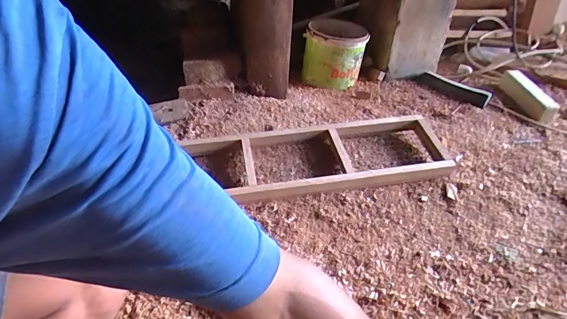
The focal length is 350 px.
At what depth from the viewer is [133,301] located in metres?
0.523

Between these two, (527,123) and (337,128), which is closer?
(337,128)

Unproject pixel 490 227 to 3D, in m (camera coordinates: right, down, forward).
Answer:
(0.389, 0.127, 0.658)

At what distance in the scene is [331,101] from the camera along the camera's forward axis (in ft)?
3.148

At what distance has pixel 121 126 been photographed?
20.4 cm

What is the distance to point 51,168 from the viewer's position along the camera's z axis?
0.186 metres

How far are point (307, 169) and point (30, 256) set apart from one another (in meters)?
0.549

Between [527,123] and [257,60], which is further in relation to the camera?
[527,123]

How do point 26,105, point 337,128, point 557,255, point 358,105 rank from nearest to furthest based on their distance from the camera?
point 26,105 → point 557,255 → point 337,128 → point 358,105

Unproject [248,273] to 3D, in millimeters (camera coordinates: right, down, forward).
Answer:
(-24, 79, 243)

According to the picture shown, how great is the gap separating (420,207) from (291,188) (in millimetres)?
257

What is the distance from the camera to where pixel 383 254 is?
60.0 cm

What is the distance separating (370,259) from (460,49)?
42.27 inches

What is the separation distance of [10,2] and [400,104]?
0.923 m

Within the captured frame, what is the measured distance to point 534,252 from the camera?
2.022 ft

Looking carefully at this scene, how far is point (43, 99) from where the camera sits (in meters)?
0.172

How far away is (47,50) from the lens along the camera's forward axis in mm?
173

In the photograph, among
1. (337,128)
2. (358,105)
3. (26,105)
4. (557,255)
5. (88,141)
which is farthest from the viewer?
(358,105)

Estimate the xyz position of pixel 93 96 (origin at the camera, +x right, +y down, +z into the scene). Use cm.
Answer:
(-10.4, -3.4, 19.2)

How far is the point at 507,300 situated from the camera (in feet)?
1.747

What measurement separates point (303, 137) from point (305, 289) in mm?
531

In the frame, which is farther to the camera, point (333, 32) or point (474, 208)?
point (333, 32)

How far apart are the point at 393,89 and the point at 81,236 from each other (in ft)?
3.226
